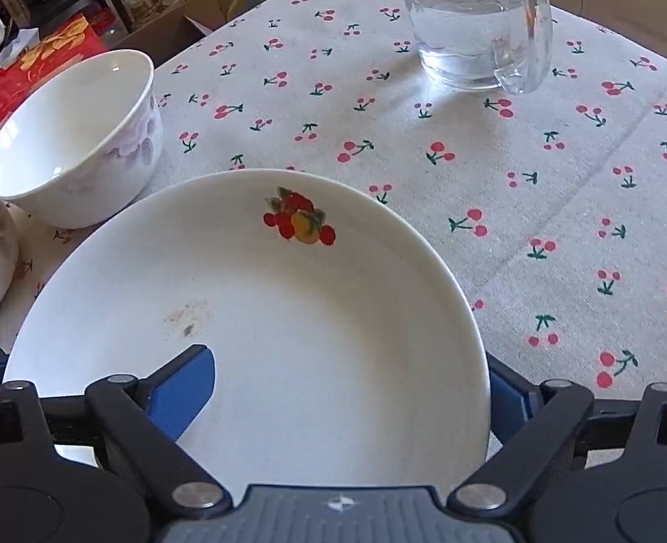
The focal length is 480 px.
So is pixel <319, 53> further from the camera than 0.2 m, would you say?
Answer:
yes
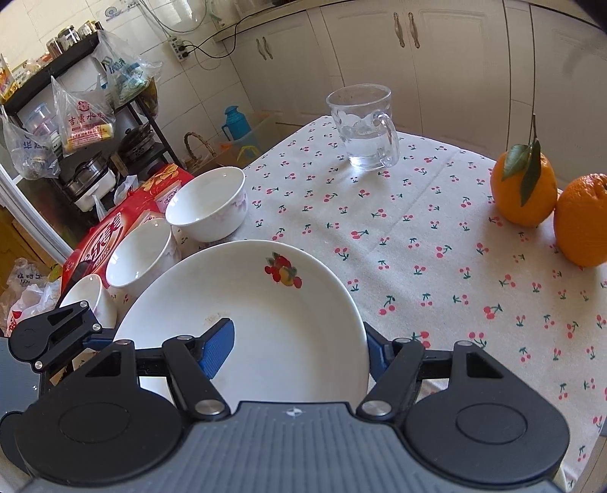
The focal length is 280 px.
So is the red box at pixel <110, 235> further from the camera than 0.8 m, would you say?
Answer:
no
